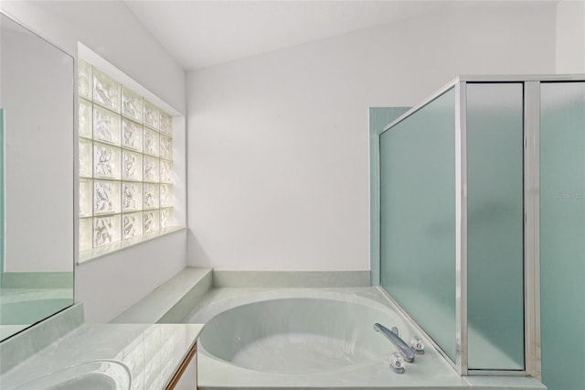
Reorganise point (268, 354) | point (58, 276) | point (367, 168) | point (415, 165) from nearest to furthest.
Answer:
point (58, 276) → point (415, 165) → point (268, 354) → point (367, 168)

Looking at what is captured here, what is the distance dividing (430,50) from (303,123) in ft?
3.73

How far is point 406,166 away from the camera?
174 cm

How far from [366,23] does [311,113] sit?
0.78 m

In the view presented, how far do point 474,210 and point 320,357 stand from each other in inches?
55.5

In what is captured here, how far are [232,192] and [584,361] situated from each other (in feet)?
6.99

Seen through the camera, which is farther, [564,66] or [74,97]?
[564,66]

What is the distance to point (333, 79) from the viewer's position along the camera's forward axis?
2318 millimetres

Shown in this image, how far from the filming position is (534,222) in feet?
3.66

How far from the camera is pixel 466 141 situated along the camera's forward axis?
113 cm

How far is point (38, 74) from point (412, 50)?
2337mm

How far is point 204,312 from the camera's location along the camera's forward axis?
1.90 metres

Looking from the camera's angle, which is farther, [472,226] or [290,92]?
[290,92]

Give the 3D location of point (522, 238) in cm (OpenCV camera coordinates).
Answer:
(88, 17, 112)

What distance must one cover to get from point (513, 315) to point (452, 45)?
2039 mm

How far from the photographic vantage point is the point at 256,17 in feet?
6.06

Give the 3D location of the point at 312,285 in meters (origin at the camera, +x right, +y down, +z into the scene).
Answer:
(0.16, 0.72, 2.33)

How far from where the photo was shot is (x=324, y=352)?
1.99m

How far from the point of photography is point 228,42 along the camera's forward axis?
206 cm

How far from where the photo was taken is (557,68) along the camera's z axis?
7.36 feet

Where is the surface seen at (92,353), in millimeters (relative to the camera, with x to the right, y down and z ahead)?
(-626, 497, 918)

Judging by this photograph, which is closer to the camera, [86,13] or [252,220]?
[86,13]

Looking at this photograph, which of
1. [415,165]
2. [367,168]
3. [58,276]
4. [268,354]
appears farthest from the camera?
[367,168]
